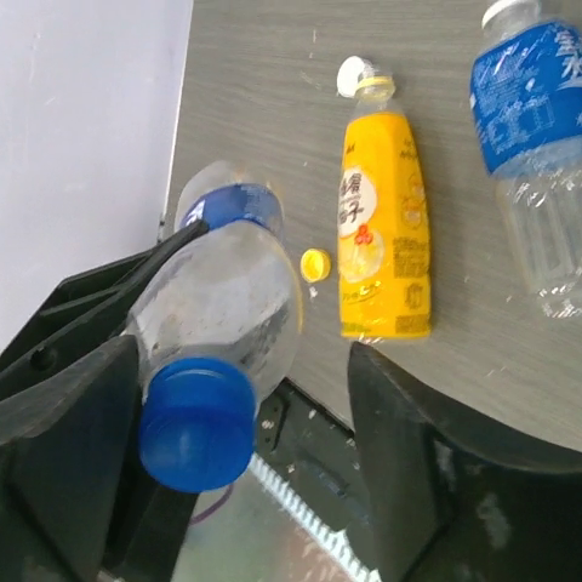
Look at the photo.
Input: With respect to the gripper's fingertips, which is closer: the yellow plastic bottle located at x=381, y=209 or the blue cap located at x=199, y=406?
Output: The blue cap
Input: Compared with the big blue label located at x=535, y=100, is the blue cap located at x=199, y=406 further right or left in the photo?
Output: Left
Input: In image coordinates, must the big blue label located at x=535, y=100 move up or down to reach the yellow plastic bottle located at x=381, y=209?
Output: Down
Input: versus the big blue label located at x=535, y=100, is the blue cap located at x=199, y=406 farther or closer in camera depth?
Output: Closer
